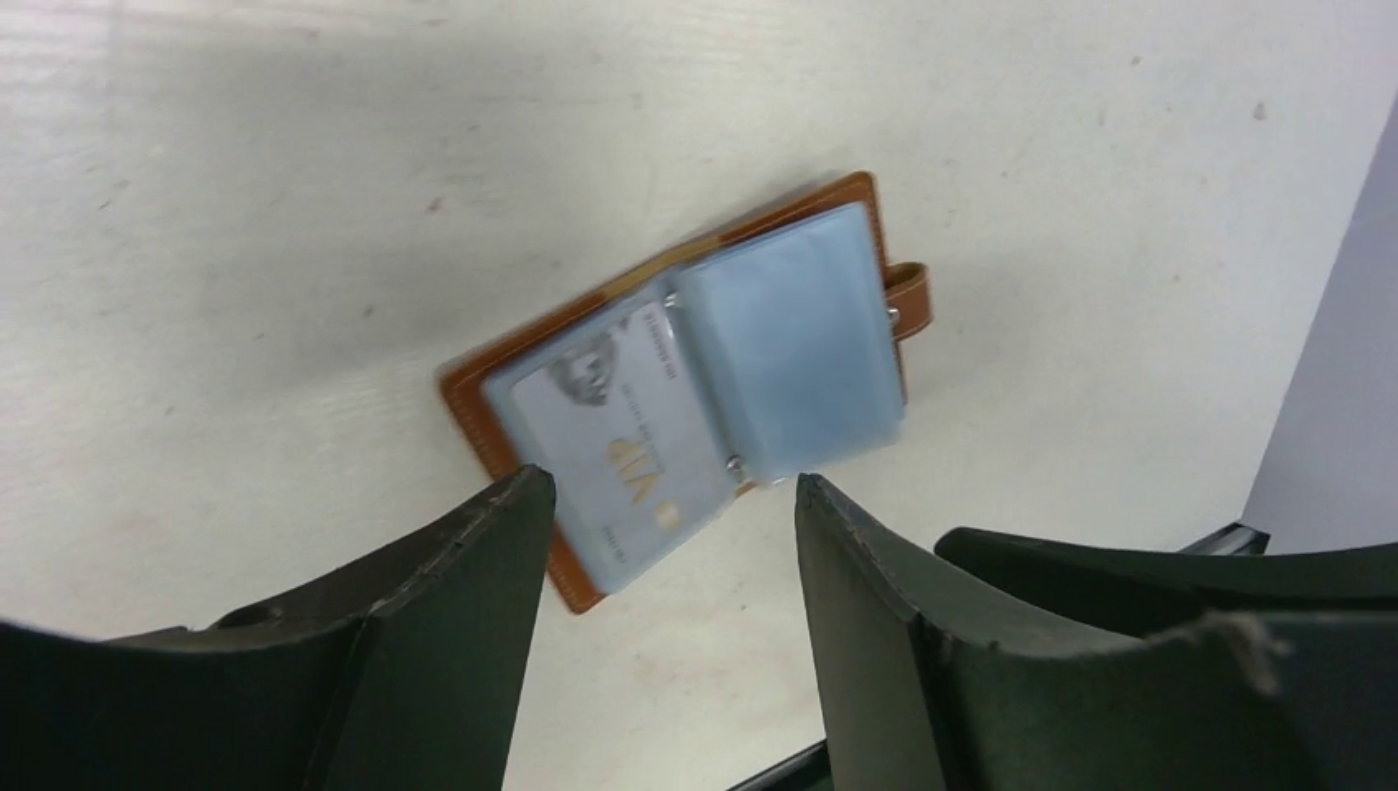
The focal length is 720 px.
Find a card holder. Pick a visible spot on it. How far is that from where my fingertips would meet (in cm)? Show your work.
Where the fingertips would meet: at (670, 485), depth ≈ 14.9 cm
Card holder: at (676, 295), depth ≈ 22.8 cm
Ahead = object depth - fingertip depth = 22.8 - 14.9 = 7.9 cm
Right of the fingertips ≈ -0.1 cm
Down from the fingertips ≈ -5.2 cm
Total distance = √(ahead² + right² + down²) = √(7.9² + (-0.1)² + (-5.2)²) = 9.5 cm
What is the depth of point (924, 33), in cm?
25.4
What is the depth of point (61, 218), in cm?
15.3
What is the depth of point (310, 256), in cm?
18.0
